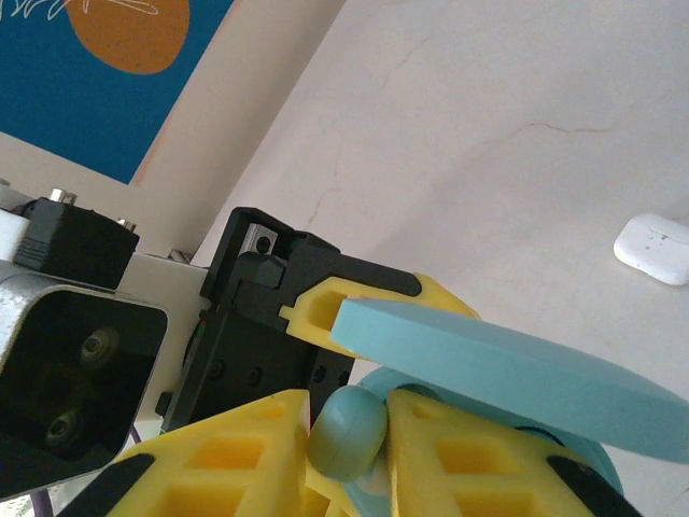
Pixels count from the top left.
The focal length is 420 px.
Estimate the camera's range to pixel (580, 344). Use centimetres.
The depth is 35.6cm.
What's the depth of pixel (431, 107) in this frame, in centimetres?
51.9cm from the camera.
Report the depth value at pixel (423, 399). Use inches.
3.3in from the camera.
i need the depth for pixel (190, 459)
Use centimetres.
That's 6.4cm.
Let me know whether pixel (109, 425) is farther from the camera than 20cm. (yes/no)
no
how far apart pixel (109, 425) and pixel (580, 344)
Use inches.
roughly 14.4in
